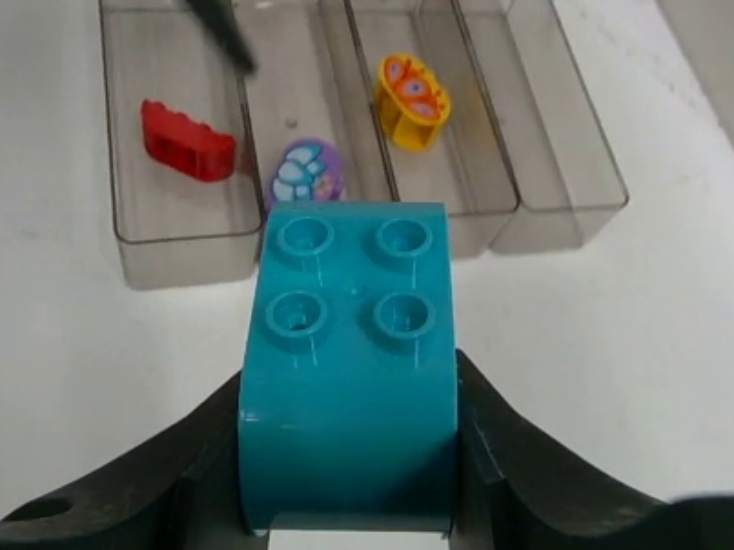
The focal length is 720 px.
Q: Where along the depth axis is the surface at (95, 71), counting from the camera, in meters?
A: 0.492 m
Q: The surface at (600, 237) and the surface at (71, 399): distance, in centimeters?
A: 36.4 cm
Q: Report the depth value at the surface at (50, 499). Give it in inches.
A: 3.2 in
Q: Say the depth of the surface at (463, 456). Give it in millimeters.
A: 99 mm
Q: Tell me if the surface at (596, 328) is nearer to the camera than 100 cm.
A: Yes
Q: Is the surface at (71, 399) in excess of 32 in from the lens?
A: No
